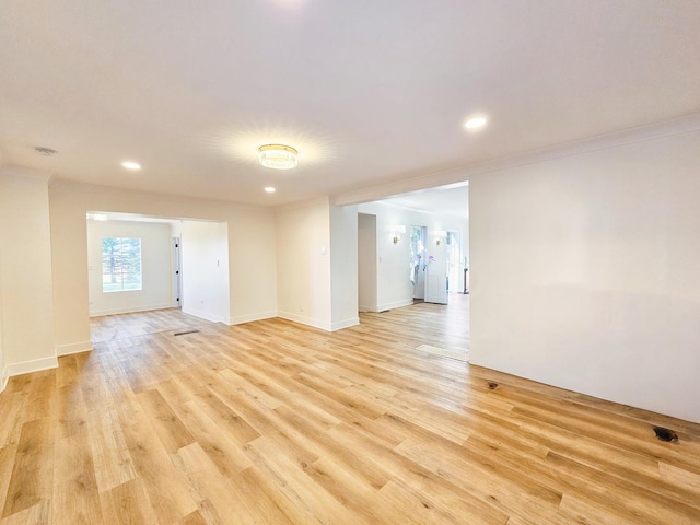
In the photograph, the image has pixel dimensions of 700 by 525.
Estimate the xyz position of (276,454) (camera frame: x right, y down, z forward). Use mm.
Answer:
(-521, 1354, 1991)

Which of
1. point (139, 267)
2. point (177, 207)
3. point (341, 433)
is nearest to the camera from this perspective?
point (341, 433)

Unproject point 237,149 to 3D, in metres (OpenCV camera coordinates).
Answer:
(-1.12, -1.13, 2.82)

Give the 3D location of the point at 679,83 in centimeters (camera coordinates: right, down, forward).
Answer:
(211, -114, 180)

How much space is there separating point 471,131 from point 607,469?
265 cm

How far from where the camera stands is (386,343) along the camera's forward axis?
4445 mm

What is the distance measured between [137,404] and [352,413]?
2059 mm

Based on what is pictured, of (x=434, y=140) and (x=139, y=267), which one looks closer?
(x=434, y=140)

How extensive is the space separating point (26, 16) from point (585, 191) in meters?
4.09

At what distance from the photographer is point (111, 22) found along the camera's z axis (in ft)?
4.24

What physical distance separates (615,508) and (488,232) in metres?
2.58

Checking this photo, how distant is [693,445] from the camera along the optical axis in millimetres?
2051

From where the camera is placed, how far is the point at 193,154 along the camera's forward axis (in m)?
2.97

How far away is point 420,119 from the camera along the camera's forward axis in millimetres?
2256

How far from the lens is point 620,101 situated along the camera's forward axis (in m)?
2.01

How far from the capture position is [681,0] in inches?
46.9

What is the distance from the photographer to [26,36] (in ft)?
4.47

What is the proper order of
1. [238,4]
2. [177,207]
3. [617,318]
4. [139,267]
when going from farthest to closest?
[139,267], [177,207], [617,318], [238,4]

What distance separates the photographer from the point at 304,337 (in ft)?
16.0

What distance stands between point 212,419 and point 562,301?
3.58 meters

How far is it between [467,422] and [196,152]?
11.8 ft

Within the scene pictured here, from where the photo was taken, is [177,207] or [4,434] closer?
[4,434]

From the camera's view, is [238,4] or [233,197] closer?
[238,4]
